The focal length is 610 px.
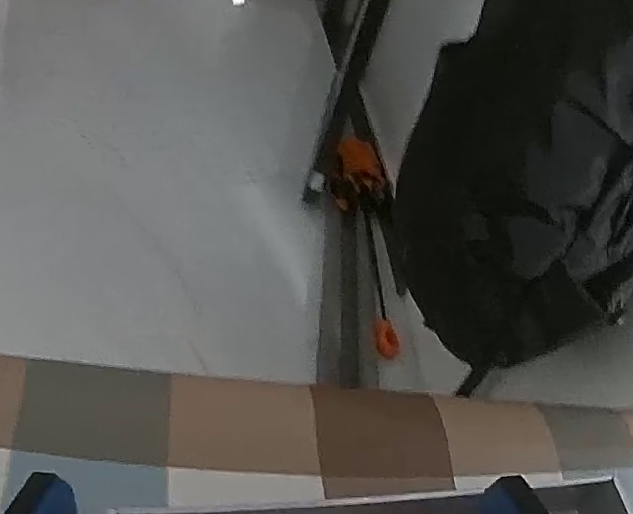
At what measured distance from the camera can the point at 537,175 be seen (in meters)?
0.41

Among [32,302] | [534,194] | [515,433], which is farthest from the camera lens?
[32,302]

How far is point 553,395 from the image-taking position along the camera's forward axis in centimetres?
56.9

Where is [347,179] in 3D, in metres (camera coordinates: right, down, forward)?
(0.057, -0.142, 1.094)

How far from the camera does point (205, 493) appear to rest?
0.22 m

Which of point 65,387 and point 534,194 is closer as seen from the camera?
point 65,387

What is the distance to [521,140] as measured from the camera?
41.6 centimetres

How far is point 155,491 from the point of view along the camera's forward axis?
0.21 m

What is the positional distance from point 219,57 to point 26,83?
1.753ft

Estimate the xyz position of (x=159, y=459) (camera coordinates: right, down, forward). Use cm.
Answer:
(-6.1, 7.9, 22.2)

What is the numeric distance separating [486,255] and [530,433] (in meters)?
0.21

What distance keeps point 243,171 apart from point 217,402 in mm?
945

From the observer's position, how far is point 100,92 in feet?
4.15

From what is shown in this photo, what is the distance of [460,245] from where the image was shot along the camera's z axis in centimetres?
48.6

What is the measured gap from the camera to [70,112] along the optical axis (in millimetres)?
1173

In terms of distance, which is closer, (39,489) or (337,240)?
(39,489)

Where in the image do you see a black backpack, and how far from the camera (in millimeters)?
(591, 103), 364 millimeters

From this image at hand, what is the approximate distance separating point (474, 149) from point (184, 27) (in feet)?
4.71
